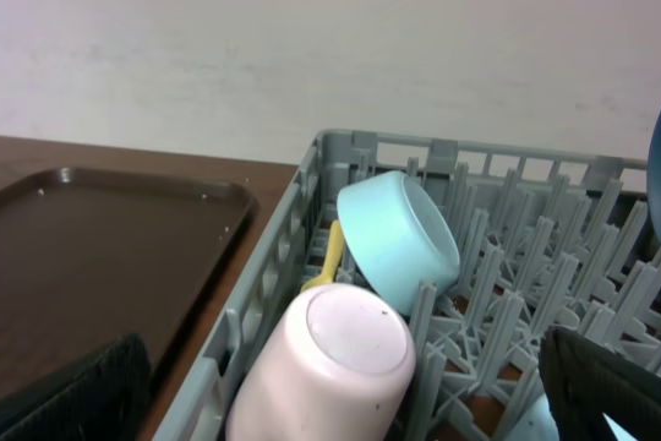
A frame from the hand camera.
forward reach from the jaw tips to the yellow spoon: 0.219 m
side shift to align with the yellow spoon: left 0.004 m
